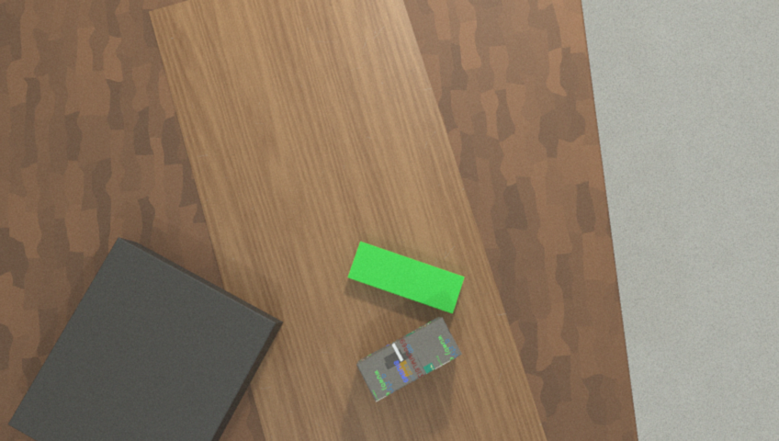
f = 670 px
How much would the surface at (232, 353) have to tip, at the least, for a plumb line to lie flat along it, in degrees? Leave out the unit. 90
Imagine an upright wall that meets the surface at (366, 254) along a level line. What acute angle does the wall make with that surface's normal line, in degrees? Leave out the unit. 0
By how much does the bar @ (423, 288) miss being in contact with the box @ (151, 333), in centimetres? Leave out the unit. 6.3
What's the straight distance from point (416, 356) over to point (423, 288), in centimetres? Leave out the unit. 5.9
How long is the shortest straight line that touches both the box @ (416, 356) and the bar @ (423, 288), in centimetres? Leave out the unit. 0.6
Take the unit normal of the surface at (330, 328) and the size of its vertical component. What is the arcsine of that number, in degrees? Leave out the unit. 90
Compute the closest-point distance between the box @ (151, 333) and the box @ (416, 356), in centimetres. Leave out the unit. 6.8
